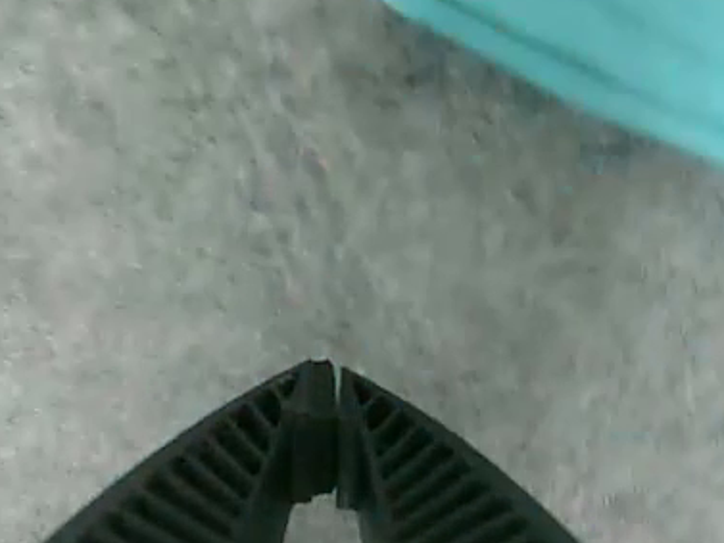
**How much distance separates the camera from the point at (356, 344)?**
Around 0.253m.

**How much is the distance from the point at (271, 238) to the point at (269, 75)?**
They're about 0.045m apart.

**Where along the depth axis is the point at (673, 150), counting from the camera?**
About 0.240m from the camera.

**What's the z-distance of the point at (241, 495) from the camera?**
0.108m.

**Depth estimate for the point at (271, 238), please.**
It's roughly 0.246m from the lens.

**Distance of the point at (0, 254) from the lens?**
Estimated at 0.249m.

